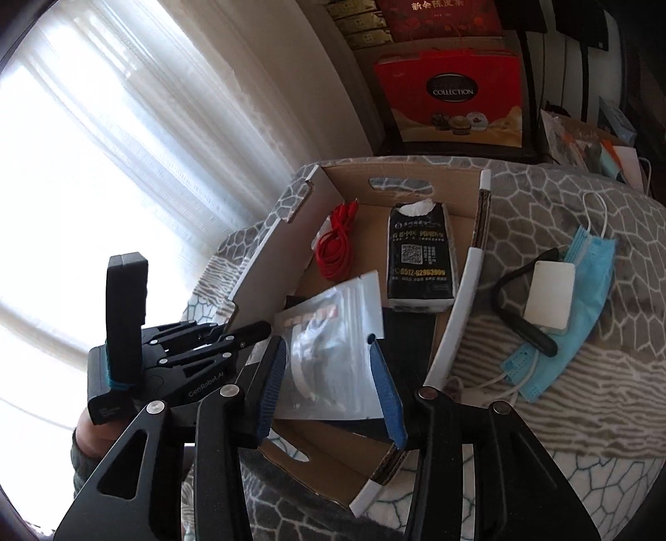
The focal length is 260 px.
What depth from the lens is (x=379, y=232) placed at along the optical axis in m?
0.253

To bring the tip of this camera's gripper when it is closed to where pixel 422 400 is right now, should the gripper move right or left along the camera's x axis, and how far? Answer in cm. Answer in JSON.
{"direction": "right", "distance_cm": 2.9}

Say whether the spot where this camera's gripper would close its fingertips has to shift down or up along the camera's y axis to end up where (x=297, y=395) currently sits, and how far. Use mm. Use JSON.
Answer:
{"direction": "down", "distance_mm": 59}

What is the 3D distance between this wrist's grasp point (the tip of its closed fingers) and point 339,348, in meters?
0.057

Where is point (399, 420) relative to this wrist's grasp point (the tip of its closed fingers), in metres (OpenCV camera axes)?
(0.021, 0.008, -0.062)

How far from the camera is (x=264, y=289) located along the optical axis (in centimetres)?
23.7

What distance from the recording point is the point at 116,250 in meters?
0.356

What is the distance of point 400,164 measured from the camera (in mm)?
205

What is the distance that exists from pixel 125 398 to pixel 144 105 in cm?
42.2

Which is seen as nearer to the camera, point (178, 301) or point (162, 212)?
point (162, 212)

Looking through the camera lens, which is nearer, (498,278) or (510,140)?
(498,278)

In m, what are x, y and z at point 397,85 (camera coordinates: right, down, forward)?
(0.157, -0.424, 0.437)

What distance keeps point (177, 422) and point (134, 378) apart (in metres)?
0.101

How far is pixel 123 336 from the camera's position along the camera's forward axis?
0.116 meters

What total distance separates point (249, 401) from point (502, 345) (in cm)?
17.6

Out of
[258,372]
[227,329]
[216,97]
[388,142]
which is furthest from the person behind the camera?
[388,142]

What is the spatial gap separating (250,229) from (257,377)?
41.4 centimetres

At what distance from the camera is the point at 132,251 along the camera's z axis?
15.10 inches

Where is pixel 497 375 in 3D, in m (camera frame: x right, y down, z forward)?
(0.123, 0.072, 0.144)

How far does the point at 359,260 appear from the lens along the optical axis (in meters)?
0.247

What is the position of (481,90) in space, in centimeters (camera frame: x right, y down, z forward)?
(32.6, -39.1, 35.6)

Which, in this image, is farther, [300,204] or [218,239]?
[218,239]

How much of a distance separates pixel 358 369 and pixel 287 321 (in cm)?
8.4

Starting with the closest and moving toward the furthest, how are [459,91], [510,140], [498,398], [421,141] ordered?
[498,398] < [459,91] < [510,140] < [421,141]

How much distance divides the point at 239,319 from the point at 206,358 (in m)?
0.056

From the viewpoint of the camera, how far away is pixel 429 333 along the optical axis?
17.8 centimetres

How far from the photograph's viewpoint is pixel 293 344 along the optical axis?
0.678ft
